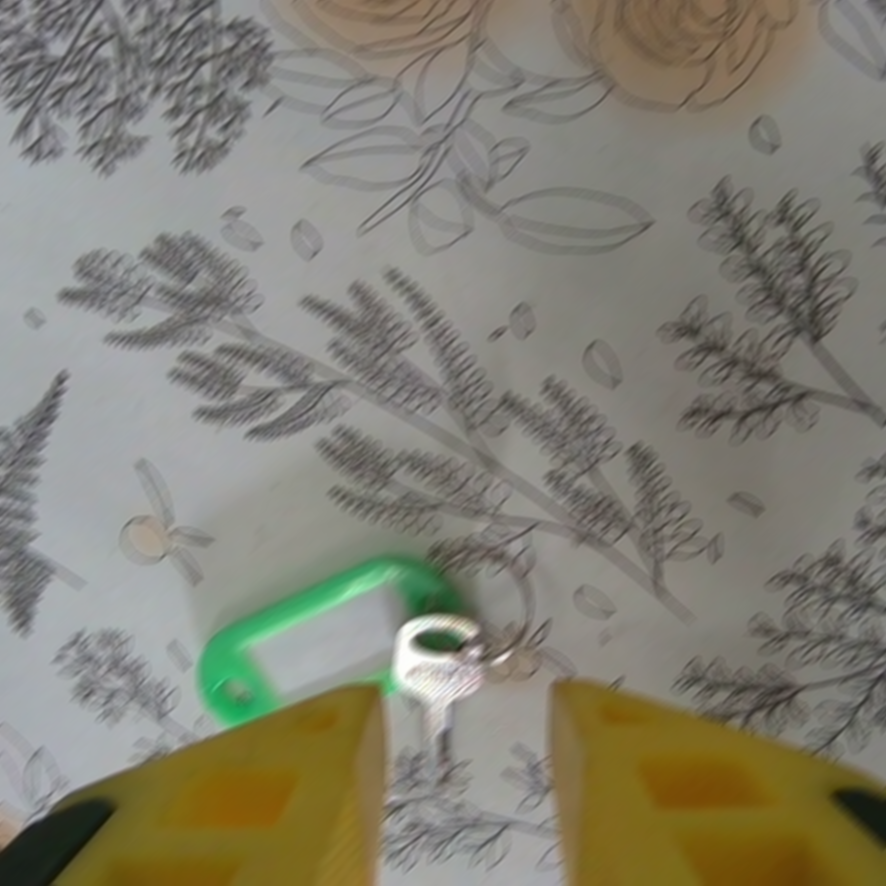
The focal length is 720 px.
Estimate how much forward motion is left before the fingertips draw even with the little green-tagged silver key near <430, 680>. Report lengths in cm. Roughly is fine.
2
